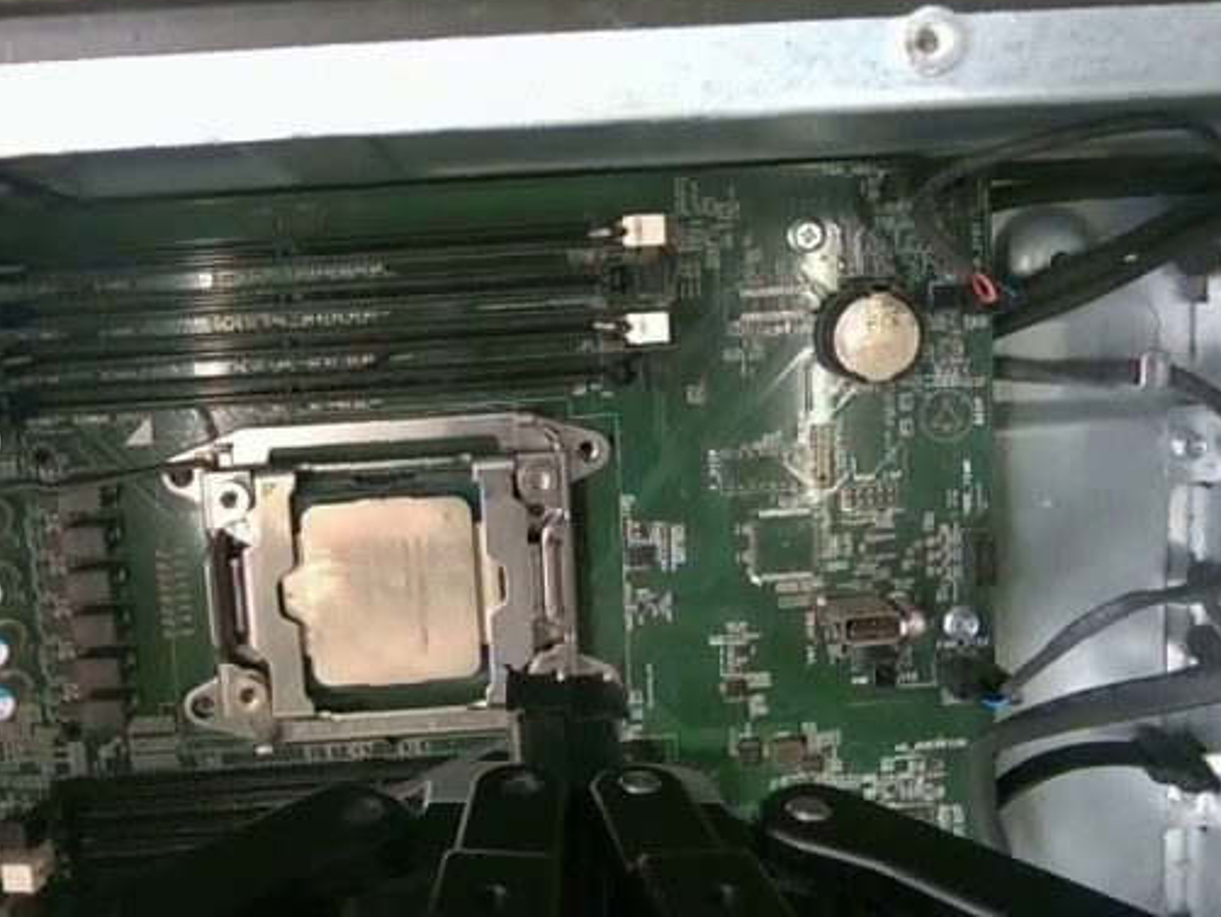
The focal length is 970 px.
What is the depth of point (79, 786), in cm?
23.0
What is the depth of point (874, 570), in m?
0.233
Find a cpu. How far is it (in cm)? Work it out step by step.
Location: (380, 592)
Opposite edges: (283, 599), (477, 585)
Apparent size = sqrt((477 - 283)**2 + (599 - 585)**2) = 195 px
True size ~ 4.5 cm
Depth = focal length * true size / apparent size = 970 * 4.5 / 195 = 22.4 cm
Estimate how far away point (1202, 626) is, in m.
0.249
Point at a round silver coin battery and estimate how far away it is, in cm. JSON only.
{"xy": [864, 336], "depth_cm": 22.1}
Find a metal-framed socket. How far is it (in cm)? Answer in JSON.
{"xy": [244, 589], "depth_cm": 22.3}
